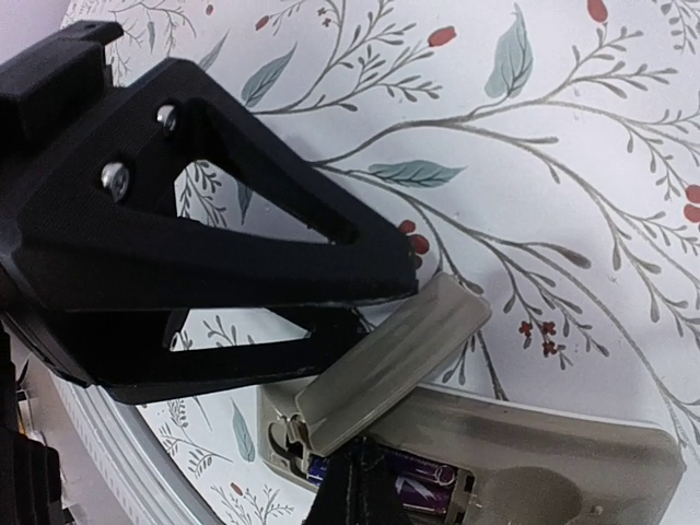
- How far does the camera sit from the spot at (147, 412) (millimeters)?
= 197
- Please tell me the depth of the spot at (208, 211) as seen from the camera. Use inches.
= 6.0
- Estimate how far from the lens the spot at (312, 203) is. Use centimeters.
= 8.3
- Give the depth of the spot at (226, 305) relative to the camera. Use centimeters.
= 6.7
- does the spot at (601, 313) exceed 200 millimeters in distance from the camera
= No
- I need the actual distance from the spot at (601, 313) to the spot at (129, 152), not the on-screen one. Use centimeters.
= 11.4
